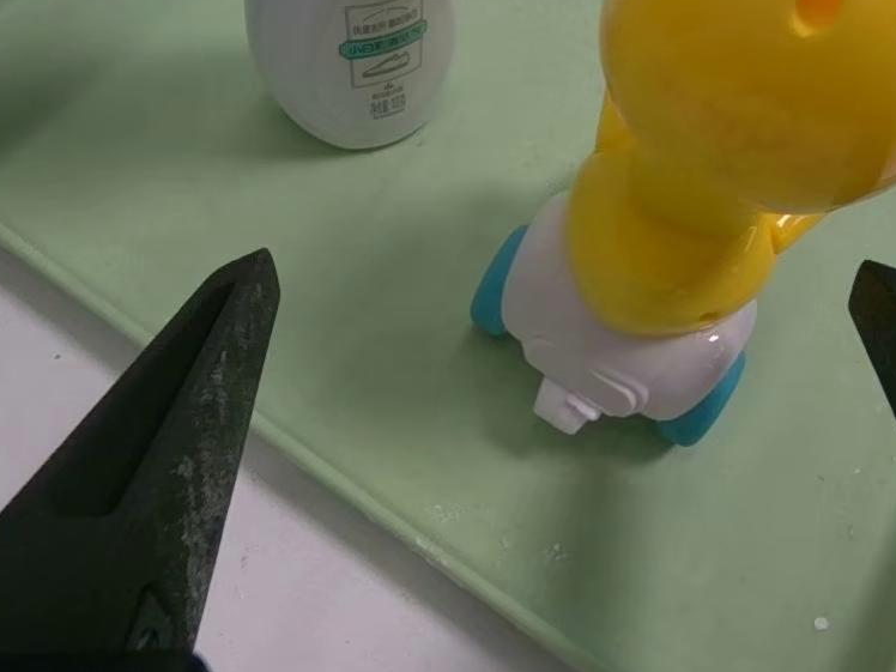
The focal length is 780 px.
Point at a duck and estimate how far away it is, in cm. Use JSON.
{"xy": [794, 52], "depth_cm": 8.5}
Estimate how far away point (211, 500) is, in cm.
9.2
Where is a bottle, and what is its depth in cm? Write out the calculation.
Location: (351, 2)
Opposite edges: (244, 10), (450, 10)
Span in the image = 450 - 244 = 206 px
Physical span ~ 4.3 cm
Depth = focal length * physical span / span in the image = 780 * 4.3 / 206 = 16.3 cm
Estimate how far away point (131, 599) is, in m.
0.070
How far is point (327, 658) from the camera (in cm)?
15.0
